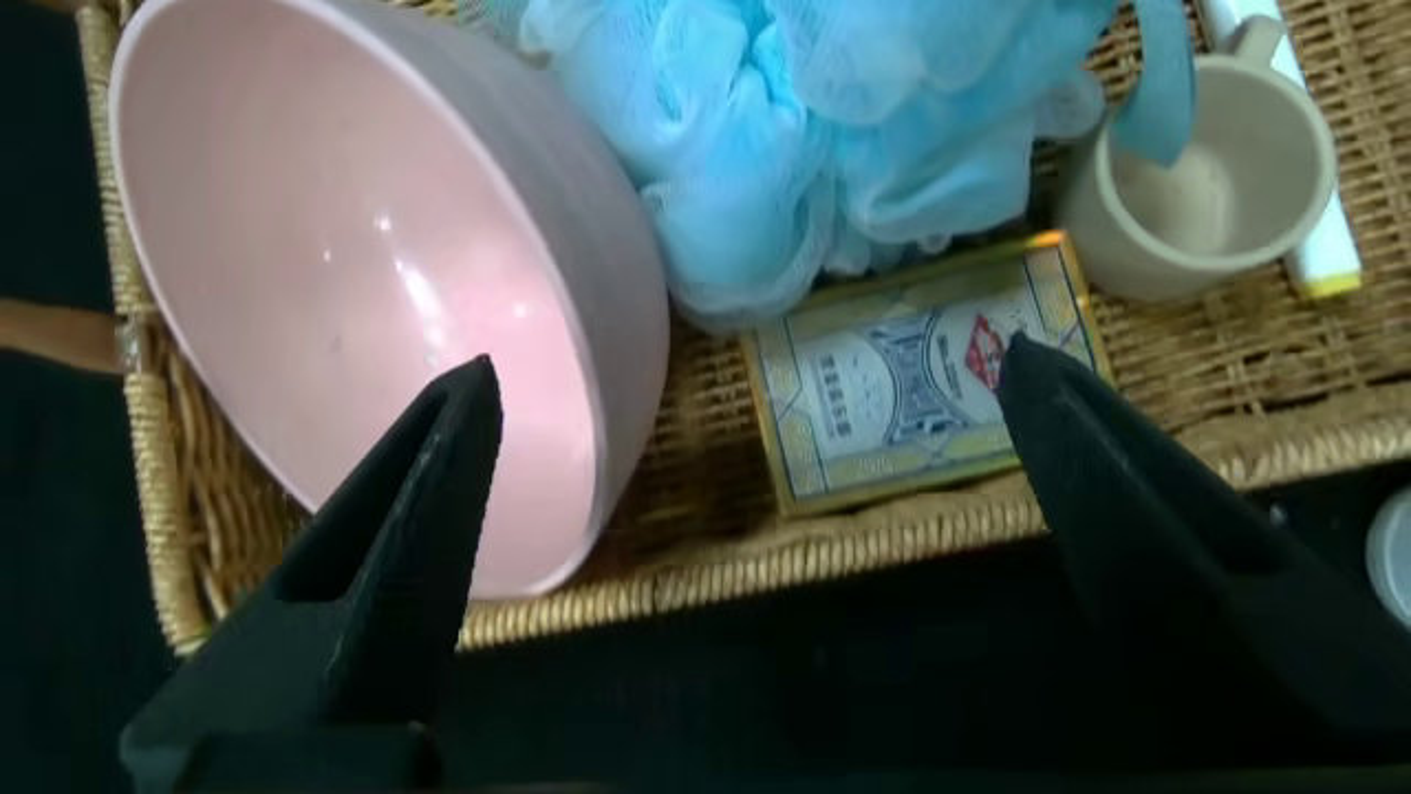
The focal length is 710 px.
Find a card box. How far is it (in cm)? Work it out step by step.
Location: (916, 371)
Opposite edges: (759, 422), (1092, 333)
Apparent size = √((1092 − 759)² + (422 − 333)²) = 345 px
Actual size ≈ 9.5 cm
Depth = focal length × actual size / apparent size = 710 × 9.5 / 345 = 19.6 cm
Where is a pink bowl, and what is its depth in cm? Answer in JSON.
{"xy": [375, 265], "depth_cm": 20.2}
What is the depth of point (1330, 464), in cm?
14.8
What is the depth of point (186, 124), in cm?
16.6
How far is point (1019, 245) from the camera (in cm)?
20.0
